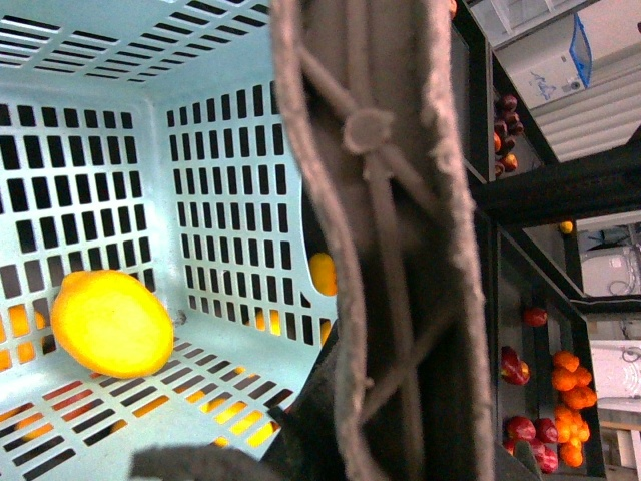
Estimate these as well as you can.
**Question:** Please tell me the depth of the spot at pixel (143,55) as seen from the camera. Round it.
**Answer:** Roughly 24 centimetres.

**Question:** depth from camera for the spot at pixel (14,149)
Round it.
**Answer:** Roughly 26 centimetres.

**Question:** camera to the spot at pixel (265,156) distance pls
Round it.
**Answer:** Roughly 28 centimetres.

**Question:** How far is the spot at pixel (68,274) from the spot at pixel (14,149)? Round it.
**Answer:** Roughly 9 centimetres.

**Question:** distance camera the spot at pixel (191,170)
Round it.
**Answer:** Roughly 32 centimetres.

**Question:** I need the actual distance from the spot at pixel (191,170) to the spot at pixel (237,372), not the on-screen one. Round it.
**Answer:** Roughly 16 centimetres.

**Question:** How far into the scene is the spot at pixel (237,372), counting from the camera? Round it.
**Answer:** Roughly 30 centimetres.

